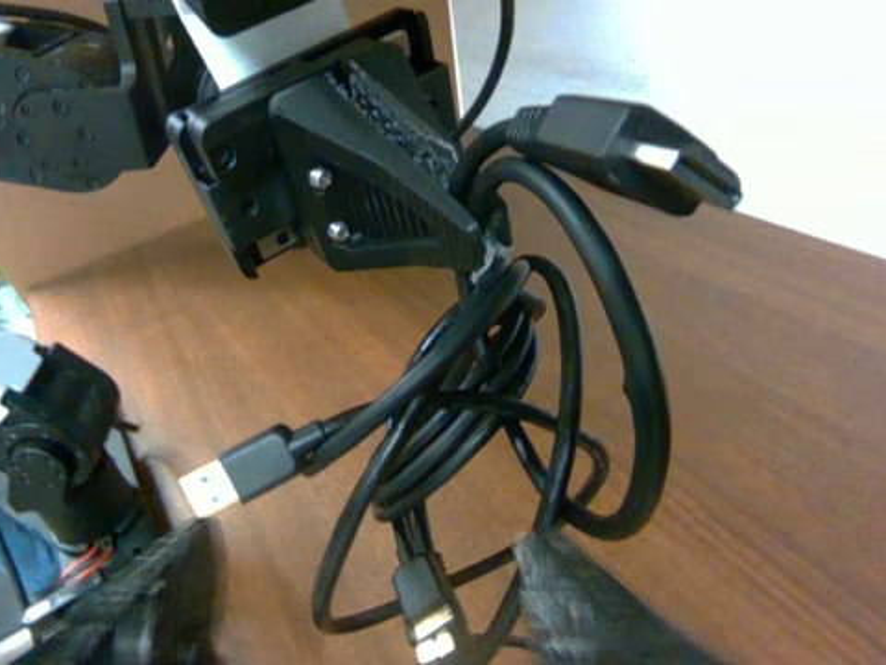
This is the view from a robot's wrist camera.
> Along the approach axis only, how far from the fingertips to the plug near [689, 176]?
approximately 0.056 m
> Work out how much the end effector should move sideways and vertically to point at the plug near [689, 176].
right by 0.065 m / up by 0.049 m
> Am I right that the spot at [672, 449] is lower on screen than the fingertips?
no
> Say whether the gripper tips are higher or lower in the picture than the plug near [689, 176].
lower
